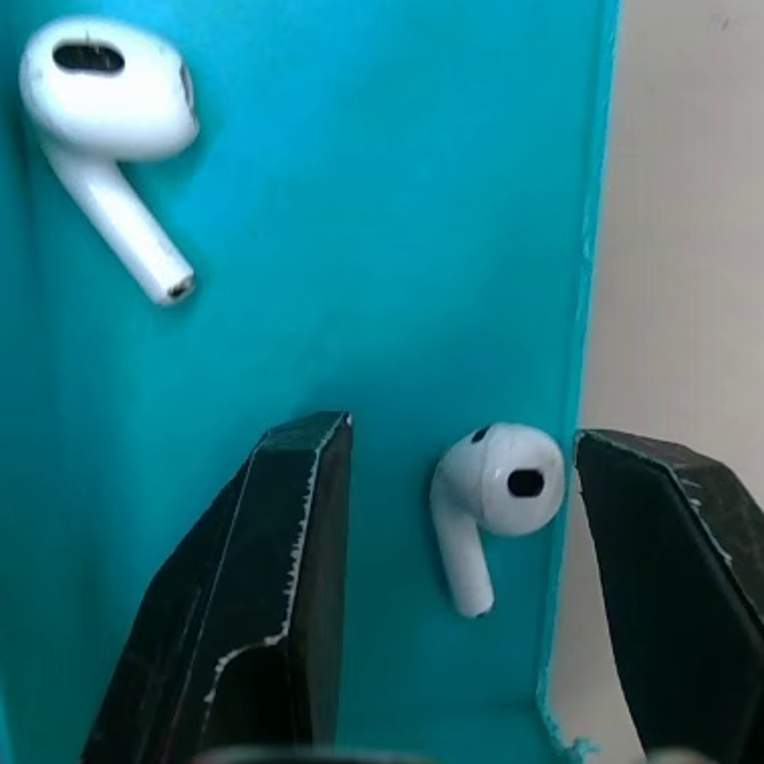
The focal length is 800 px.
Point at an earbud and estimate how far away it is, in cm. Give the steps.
Pixel: (107, 97)
Edges: (63, 183), (199, 126)
Apparent size = √((199 - 63)² + (183 - 126)²) = 147 px
Physical size ≈ 1.7 cm
Depth = focal length × physical size / apparent size = 800 × 1.7 / 147 = 9.3 cm
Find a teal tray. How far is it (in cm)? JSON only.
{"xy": [382, 204], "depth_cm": 10.6}
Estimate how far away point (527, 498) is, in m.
0.109
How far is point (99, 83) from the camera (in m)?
0.086
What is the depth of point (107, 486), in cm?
10.7
